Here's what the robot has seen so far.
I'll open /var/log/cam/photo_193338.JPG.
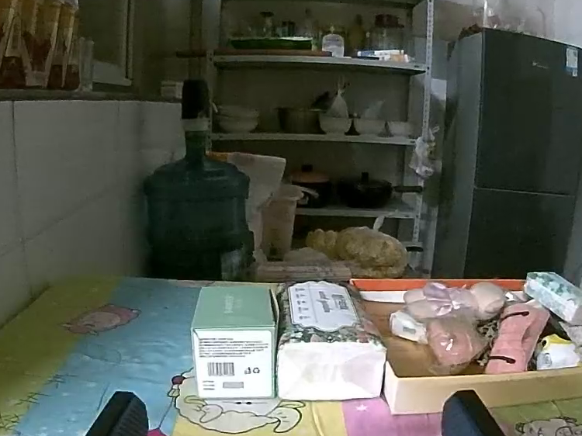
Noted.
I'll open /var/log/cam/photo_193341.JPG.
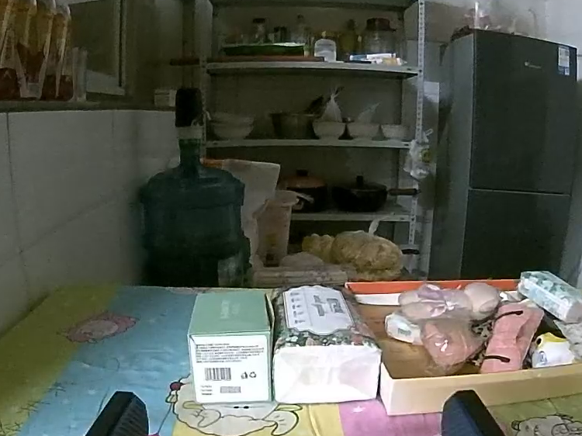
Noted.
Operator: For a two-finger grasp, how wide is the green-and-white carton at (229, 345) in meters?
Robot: 0.066
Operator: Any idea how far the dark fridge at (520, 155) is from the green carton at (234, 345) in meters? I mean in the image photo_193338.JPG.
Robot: 2.007
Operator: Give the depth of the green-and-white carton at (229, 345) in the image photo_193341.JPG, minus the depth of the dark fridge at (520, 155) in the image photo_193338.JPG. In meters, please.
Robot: -1.597
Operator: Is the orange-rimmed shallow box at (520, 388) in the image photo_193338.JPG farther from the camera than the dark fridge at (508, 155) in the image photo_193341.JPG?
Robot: no
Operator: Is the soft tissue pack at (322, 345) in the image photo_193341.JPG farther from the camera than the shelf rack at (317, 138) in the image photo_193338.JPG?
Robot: no
